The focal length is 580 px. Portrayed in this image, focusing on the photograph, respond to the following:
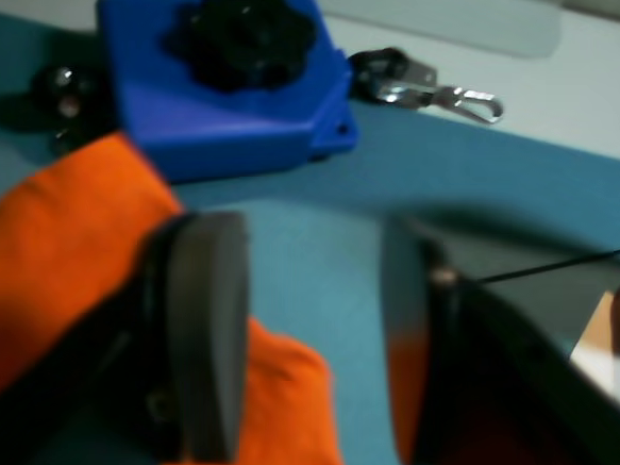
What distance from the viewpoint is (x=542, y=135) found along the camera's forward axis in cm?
37.6

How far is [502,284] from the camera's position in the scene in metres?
0.307

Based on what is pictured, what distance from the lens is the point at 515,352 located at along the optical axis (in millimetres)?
74

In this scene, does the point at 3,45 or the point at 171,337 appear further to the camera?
the point at 3,45

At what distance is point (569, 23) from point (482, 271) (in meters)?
0.238

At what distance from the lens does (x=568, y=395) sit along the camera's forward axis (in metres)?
0.066

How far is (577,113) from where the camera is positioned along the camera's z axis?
39.2 cm

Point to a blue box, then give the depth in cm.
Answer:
(222,85), 29.8 cm

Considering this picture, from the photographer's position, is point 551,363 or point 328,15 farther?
point 328,15

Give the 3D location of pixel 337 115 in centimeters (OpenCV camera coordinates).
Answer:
(1.5, -6.2, 32.1)

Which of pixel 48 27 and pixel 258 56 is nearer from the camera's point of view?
pixel 258 56

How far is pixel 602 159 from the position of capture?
1.222 feet

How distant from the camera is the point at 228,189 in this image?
12.31 inches

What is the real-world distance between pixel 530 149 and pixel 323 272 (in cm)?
16.4

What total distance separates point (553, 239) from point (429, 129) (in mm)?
99

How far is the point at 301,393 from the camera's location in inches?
9.68

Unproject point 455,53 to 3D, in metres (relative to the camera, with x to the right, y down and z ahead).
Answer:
(0.098, -0.119, 0.406)

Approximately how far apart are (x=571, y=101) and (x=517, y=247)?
0.136 meters
